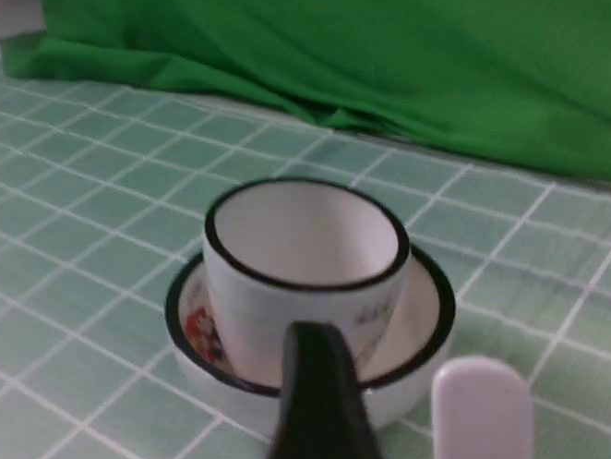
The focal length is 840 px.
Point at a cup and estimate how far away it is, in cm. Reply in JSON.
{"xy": [306, 246], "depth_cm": 34.6}
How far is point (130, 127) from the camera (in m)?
0.612
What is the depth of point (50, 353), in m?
0.408
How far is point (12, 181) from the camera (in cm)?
56.6
